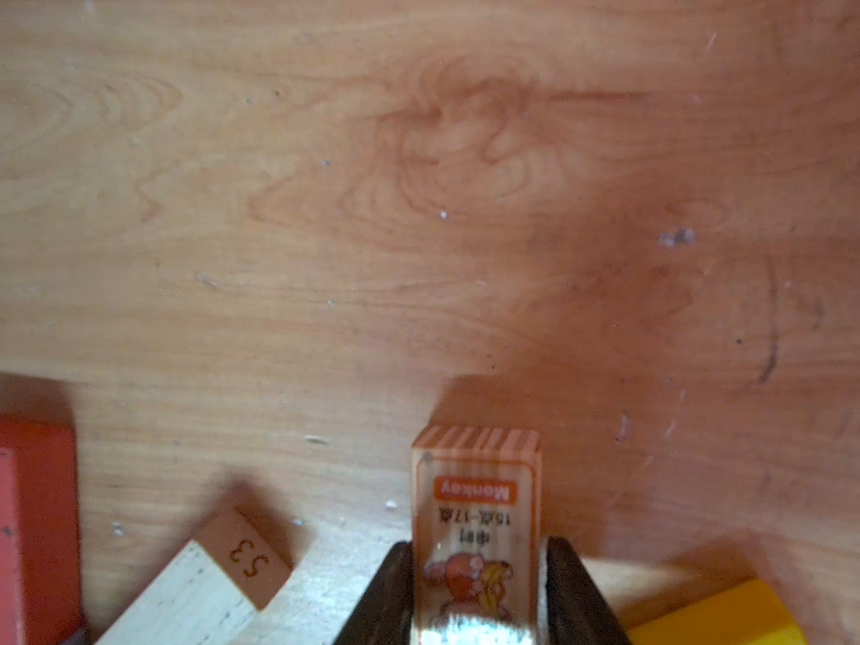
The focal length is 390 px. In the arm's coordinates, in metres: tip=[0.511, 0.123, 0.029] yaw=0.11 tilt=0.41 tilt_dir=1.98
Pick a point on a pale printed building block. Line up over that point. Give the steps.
Pale printed building block: pixel (475, 513)
Where the gripper would land: (484, 562)
Gap right in the image ≈ -0.001 m
Gap up in the image ≈ 0.015 m
Image right, in the arm's axes = (cos(yaw), sin(yaw)) = (cos(0.11), sin(0.11)) = (0.994, 0.110)
Image up, in the arm's axes = (-sin(yaw), cos(yaw)) = (-0.110, 0.994)
Move = gap right · image right + gap up · image up = -0.001 · (0.994, 0.110) + 0.015 · (-0.110, 0.994) = (-0.003, 0.015) m
Goal = tip + move = (0.511, 0.123) + (-0.003, 0.015) = (0.508, 0.138) m
Length of the move = √((-0.003)² + 0.015²) = 0.015 m
Lined up before the move (within 0.02 m)? 0.015 < 0.02, so yes
